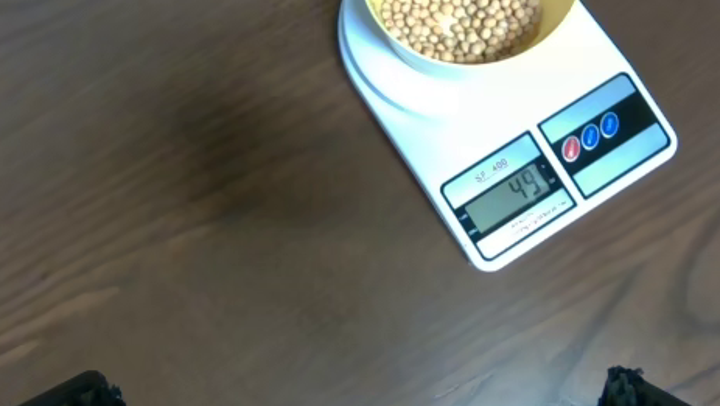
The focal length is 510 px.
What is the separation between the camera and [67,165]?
13.76 inches

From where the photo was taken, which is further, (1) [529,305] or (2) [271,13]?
(2) [271,13]

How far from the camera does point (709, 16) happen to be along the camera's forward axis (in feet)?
1.15

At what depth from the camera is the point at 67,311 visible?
0.33 m

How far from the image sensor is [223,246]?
1.086 feet

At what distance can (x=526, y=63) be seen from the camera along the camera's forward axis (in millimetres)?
321

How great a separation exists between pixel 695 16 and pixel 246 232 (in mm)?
340

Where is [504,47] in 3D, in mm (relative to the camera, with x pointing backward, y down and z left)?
(-298, -90, -84)

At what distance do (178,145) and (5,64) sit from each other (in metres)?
0.15

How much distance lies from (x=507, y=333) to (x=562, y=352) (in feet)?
0.11

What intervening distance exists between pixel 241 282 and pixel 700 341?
288 mm

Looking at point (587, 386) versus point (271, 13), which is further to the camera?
point (271, 13)

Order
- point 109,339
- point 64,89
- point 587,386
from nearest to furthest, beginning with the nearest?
point 587,386 < point 109,339 < point 64,89

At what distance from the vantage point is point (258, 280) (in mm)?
325

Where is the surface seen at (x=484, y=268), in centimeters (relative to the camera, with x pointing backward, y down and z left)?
(-30.5, 4.0, -7.5)

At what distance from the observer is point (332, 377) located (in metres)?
0.31

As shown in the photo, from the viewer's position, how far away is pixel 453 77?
0.956 feet

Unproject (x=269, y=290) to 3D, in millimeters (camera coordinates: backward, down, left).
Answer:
(-323, 56, 58)

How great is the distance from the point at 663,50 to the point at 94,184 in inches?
15.70

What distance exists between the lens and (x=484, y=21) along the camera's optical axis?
0.30 meters

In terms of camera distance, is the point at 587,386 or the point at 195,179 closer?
the point at 587,386

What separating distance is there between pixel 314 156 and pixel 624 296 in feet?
0.71

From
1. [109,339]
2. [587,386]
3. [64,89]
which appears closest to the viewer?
[587,386]
